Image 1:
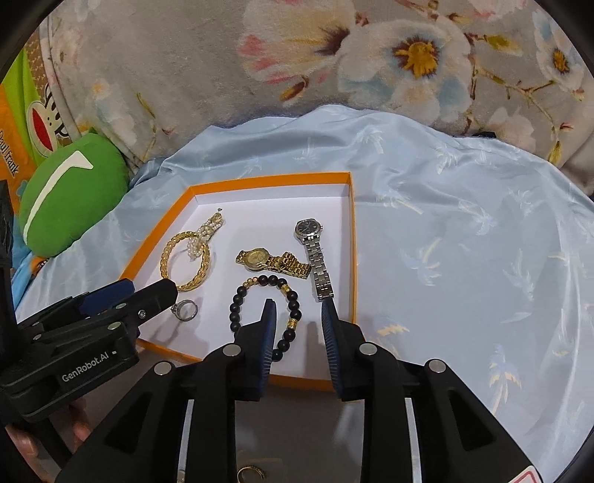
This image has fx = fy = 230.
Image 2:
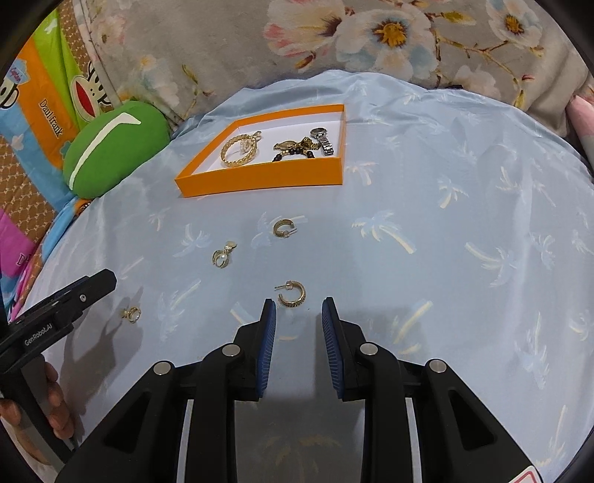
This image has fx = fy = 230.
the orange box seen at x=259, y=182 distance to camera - 23.8 centimetres.
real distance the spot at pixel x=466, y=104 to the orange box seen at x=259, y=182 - 41.6 centimetres.
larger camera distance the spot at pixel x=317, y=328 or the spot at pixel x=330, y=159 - The spot at pixel x=330, y=159.
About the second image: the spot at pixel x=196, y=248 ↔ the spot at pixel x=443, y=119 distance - 40.1 centimetres.
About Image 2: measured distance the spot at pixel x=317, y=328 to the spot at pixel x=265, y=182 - 16.6 centimetres.
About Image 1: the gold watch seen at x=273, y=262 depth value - 19.3 centimetres.
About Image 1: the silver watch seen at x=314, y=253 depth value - 19.0 centimetres.
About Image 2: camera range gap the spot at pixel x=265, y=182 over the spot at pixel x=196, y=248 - 3.5 centimetres.
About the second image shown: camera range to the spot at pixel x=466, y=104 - 28.0 centimetres.
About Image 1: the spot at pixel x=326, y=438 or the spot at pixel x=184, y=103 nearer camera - The spot at pixel x=326, y=438.
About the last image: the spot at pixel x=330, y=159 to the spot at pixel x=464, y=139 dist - 22.5 centimetres.
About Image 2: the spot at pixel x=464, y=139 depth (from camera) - 23.8 centimetres.
